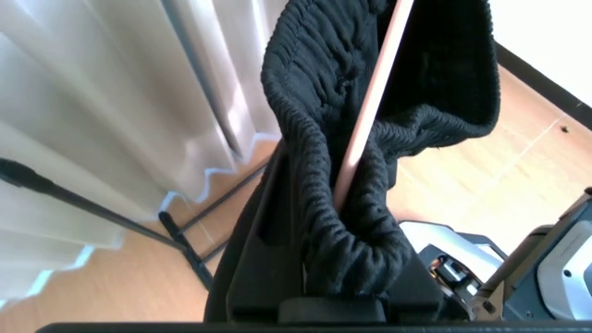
Input: Where along the depth axis is the spot at (x=206, y=134), counting from the camera?
a) 2262 millimeters
b) 1072 millimeters
Output: b
Input: Where along the depth axis is the spot at (x=116, y=59), counting from the camera?
a) 1230 millimeters
b) 381 millimeters
c) 212 millimeters
d) 684 millimeters
Output: d
Input: Where along the depth axis is the spot at (x=524, y=161), counting from the camera?
a) 1370 millimeters
b) 2354 millimeters
c) 4046 millimeters
d) 797 millimeters
Output: a
Input: Where along the depth axis is the spot at (x=30, y=185), counting from the camera?
a) 263 millimeters
b) 472 millimeters
c) 147 millimeters
d) 845 millimeters
Output: b
Input: Where along the depth axis is the spot at (x=571, y=196), counting from the camera?
a) 457 millimeters
b) 647 millimeters
c) 917 millimeters
d) 1300 millimeters
Output: d
